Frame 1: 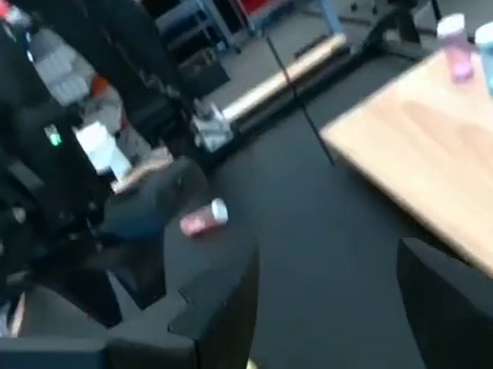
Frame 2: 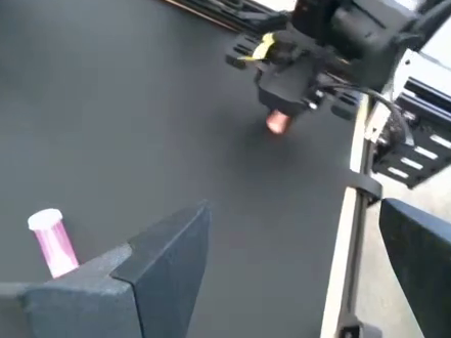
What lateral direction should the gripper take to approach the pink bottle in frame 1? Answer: right
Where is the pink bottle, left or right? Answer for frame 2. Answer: left
